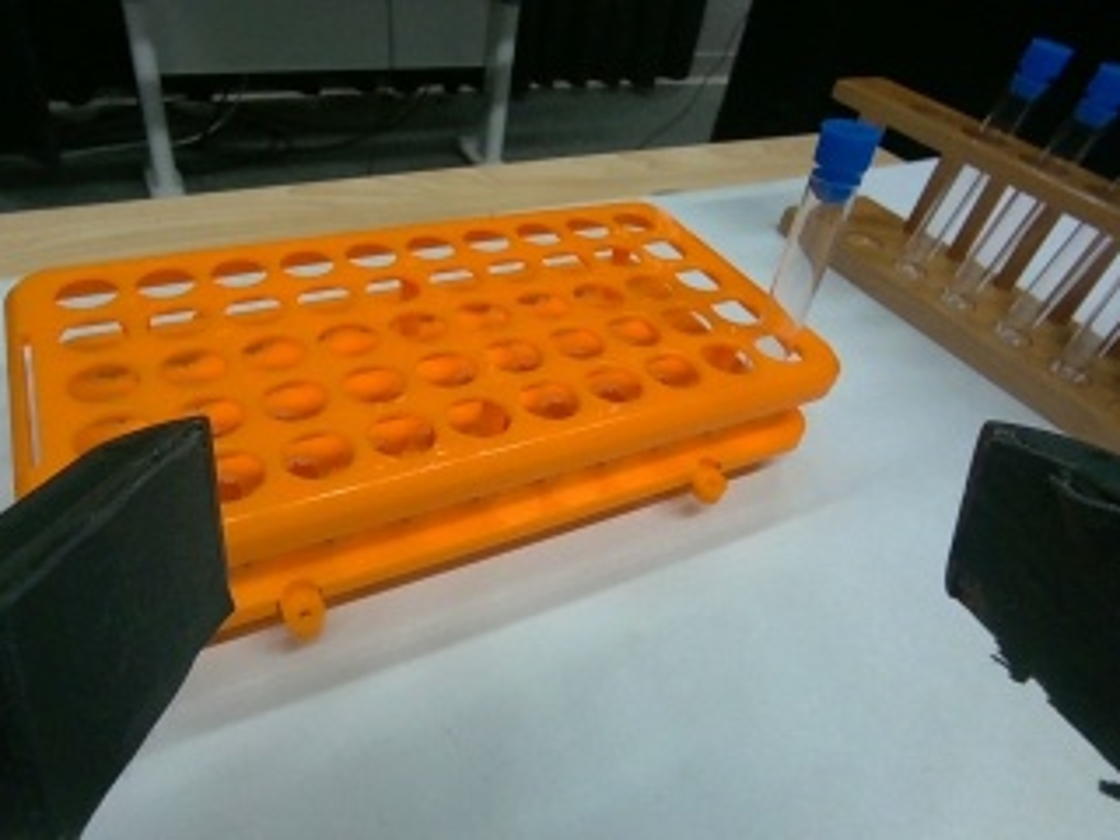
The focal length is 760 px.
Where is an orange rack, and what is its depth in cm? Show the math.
Pixel: (467, 379)
Edges: (14, 469), (835, 377)
Apparent size = sqrt((835 - 14)^2 + (469 - 377)^2) = 826 px
Physical size ≈ 23.8 cm
Depth = focal length * physical size / apparent size = 760 * 23.8 / 826 = 21.9 cm
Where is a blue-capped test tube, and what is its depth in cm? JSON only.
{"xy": [845, 134], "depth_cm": 21.1}
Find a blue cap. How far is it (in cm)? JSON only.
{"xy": [1114, 82], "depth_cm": 29.8}
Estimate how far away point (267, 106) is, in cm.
200.1
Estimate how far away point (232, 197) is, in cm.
42.2
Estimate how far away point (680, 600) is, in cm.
23.3
